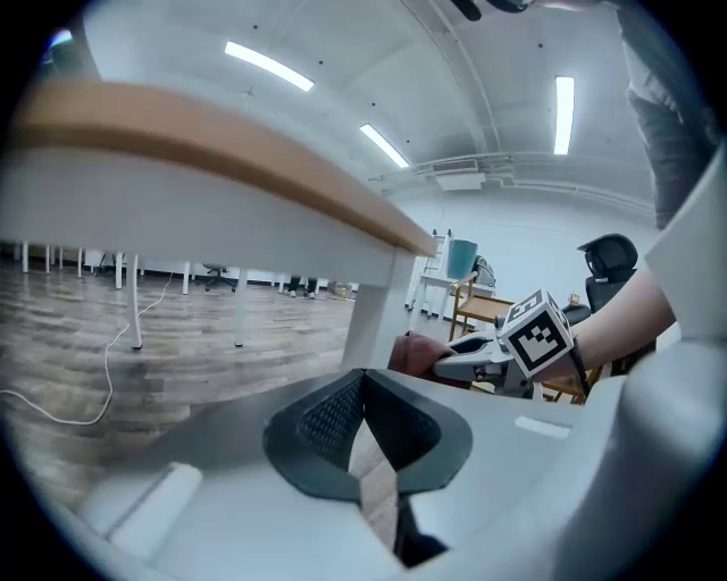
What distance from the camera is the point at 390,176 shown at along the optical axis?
12.134ft

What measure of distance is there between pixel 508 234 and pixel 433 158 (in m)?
2.230

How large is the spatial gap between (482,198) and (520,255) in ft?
4.695

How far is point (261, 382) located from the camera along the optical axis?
2.539ft

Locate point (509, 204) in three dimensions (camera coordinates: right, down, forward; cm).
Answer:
(287.6, -160.4, 254.0)

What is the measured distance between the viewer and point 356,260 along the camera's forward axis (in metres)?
0.155

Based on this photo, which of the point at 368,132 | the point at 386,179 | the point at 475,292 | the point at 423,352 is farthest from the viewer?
the point at 386,179

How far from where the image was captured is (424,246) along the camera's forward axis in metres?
0.197

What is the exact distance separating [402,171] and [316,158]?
436.4 centimetres

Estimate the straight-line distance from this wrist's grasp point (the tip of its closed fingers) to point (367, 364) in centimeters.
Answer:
11.2

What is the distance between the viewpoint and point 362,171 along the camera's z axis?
12.432 feet

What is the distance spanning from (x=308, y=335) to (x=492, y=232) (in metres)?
3.648

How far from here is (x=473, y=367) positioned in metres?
0.187

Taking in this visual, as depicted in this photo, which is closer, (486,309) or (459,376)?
(459,376)

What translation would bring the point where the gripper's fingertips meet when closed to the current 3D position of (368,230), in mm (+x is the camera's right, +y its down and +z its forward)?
(-2, -104, 40)

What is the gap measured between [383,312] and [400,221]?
105 millimetres

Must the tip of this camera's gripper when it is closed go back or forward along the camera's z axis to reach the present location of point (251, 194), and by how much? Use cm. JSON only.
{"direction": "back", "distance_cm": 2.4}

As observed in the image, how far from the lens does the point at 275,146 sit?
0.075 m

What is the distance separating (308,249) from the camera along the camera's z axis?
4.72 inches

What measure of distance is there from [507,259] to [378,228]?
3.683 meters

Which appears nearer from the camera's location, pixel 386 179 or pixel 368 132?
pixel 368 132

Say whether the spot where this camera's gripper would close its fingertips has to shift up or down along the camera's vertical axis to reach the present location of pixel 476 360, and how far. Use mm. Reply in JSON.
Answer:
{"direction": "down", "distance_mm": 42}

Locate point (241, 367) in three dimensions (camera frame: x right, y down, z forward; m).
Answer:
(-0.713, 0.477, 0.838)

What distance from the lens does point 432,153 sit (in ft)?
9.620

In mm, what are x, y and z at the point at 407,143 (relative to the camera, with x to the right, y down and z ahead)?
(922, -2926, 2830)

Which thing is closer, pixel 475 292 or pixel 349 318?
pixel 475 292

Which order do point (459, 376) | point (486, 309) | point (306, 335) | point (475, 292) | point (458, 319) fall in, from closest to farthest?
1. point (459, 376)
2. point (486, 309)
3. point (475, 292)
4. point (306, 335)
5. point (458, 319)
